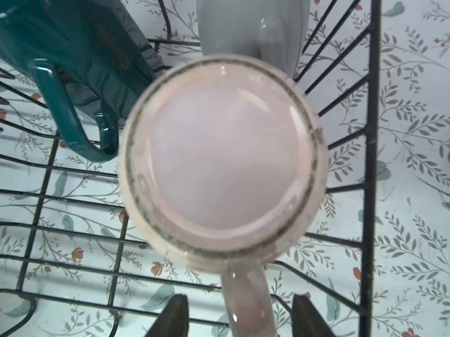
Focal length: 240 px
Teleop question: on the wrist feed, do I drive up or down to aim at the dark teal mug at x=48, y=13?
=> From the wrist cam's viewpoint, getting the tool on the dark teal mug means going up.
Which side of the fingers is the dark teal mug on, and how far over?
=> To be in line with the dark teal mug, the fingertips should slide 10.1 cm left.
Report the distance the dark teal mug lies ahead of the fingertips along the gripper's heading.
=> Ignoring sideways offset, the dark teal mug is ahead of the fingertips along the gripper's axis by 8.3 cm.
